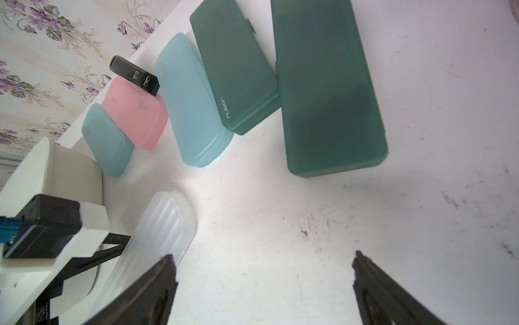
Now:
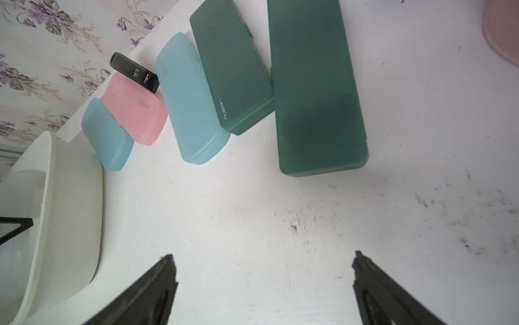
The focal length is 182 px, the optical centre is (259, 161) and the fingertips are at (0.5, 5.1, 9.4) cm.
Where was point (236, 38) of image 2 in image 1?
[238, 35]
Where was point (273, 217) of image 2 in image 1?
[281, 222]
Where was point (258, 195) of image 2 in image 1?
[264, 198]
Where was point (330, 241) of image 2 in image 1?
[346, 248]
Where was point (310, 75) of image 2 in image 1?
[319, 67]
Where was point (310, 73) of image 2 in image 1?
[318, 65]
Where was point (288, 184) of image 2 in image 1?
[297, 185]
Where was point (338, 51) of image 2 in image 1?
[349, 39]
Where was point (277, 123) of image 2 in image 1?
[284, 120]
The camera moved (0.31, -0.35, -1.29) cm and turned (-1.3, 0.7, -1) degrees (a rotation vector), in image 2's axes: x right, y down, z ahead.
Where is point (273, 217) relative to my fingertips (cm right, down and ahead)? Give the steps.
Same point in image 1: (281, 222)
Lens distortion: small
With the camera's turn undone = (281, 222) rotated by (1.3, -0.7, 1) degrees = (278, 218)
Parallax in x = 278 - 273 = 5 px, too small to triangulate
Depth ≈ 17.5 cm
Right of the camera ≈ 1.4 cm
Down from the camera ≈ 5.0 cm
Offset = (right, down, depth) - fingertips = (1.4, 5.0, 17.5) - (0.5, 5.1, 9.4) = (0.9, -0.1, 8.1) cm
Between the fingers? no
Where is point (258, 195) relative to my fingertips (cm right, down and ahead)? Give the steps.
Same point in image 1: (264, 198)
Lens distortion: small
With the camera's turn undone = (264, 198) rotated by (1.3, -0.7, 1) degrees = (261, 194)
Parallax in x = 261 - 258 = 3 px, too small to triangulate
Depth ≈ 18.7 cm
Right of the camera ≈ -0.1 cm
Down from the camera ≈ 3.2 cm
Offset = (right, down, depth) - fingertips = (-0.1, 3.2, 18.7) - (0.5, 5.1, 9.4) = (-0.6, -1.9, 9.3) cm
Between the fingers? no
